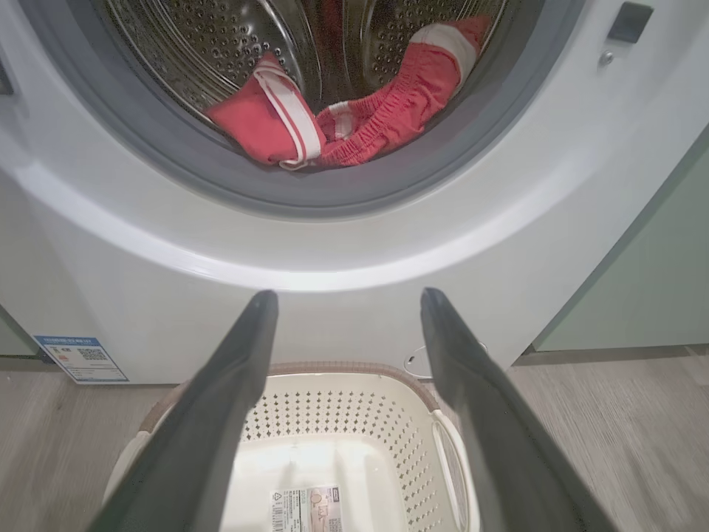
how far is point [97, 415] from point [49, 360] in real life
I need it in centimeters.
10.0

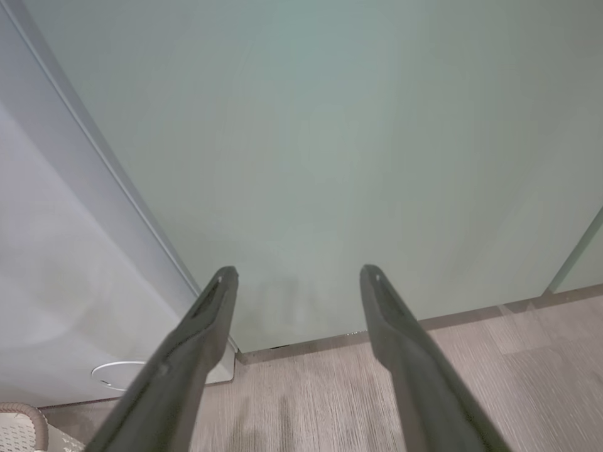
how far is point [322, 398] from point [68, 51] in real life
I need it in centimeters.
48.3

